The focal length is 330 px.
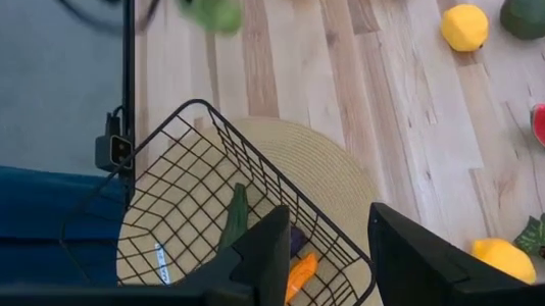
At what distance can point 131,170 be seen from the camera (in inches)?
20.15

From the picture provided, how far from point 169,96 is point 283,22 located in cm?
21.8

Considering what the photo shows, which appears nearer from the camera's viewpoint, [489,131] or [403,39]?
[489,131]

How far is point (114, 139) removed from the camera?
0.489 metres

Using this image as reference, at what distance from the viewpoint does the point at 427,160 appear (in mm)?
431

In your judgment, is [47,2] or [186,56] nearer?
[186,56]

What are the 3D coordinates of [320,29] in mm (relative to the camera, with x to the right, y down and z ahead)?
(78, -197, 522)

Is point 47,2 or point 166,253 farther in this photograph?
point 47,2

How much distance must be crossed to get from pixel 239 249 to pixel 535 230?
44.6 cm

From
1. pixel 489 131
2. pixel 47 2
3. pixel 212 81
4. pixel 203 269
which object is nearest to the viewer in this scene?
pixel 203 269

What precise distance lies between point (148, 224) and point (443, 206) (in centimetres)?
41.2

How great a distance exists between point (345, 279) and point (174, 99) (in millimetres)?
376

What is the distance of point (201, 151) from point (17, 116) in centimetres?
164.2

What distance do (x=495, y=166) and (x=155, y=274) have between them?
484 millimetres

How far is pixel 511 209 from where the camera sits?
39.2 centimetres

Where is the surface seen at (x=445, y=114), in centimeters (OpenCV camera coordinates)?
(24.2, -5.4, 44.2)

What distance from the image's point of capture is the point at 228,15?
0.429 metres

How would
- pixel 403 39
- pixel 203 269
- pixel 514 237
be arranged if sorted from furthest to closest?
pixel 403 39, pixel 514 237, pixel 203 269

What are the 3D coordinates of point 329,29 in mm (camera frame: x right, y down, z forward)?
(90, -196, 518)

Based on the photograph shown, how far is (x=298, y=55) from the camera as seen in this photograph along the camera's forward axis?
0.517m

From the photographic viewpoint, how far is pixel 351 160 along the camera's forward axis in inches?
17.80

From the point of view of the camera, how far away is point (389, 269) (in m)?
0.083

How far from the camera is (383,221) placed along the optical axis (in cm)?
8.7
